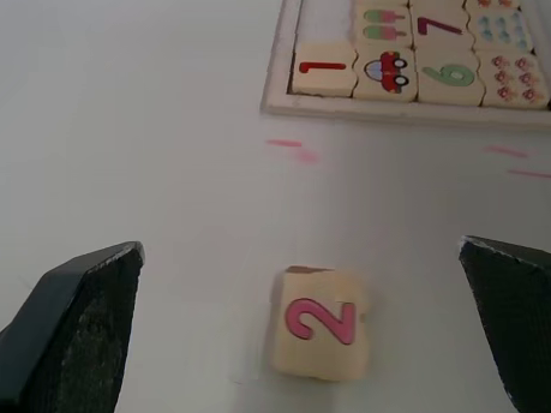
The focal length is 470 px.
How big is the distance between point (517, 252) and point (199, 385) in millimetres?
97

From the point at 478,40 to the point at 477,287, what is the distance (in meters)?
0.17

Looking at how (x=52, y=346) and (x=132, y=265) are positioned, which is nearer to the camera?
(x=52, y=346)

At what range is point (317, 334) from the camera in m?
0.15

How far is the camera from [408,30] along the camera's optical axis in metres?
0.24

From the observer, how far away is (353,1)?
25.7 centimetres

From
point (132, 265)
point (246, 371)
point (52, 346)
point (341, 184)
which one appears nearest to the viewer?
point (52, 346)

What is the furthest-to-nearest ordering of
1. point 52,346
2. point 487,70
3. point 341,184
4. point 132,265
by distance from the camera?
point 487,70
point 341,184
point 132,265
point 52,346

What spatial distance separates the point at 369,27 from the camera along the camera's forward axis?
9.42 inches

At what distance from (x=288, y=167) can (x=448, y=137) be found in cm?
6.8

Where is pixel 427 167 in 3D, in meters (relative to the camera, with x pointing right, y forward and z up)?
(0.060, 0.190, 0.015)

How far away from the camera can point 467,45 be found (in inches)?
9.00

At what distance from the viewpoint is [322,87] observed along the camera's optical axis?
213 millimetres

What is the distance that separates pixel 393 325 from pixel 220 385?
5.7cm

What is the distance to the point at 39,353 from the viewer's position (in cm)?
5.9

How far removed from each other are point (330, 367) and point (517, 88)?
0.15m

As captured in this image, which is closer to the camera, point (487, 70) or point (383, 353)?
point (383, 353)

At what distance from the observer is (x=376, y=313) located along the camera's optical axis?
0.509ft

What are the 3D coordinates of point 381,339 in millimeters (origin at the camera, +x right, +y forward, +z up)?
(33, 150, -42)

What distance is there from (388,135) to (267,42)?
8.3cm

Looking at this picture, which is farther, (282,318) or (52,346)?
(282,318)

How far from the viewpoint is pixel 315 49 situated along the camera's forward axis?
23.0 cm

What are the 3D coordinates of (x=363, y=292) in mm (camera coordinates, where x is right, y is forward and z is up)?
(29, 159, -29)
